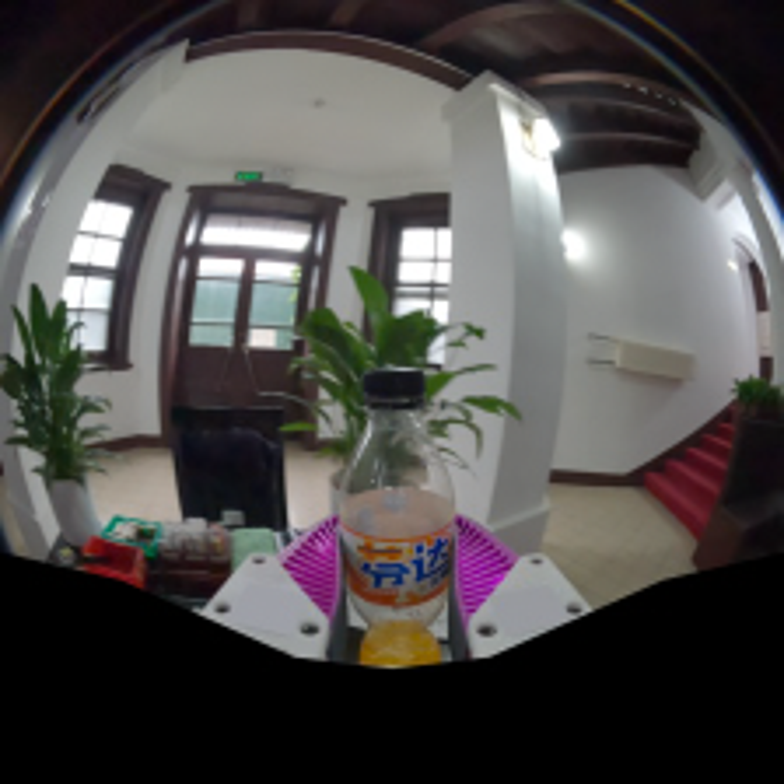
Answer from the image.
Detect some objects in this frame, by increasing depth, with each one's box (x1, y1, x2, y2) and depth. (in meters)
- black office chair: [172, 410, 287, 532]; 0.850 m
- wall lamp: [560, 231, 588, 262]; 2.648 m
- brown wooden door: [175, 242, 312, 420]; 3.311 m

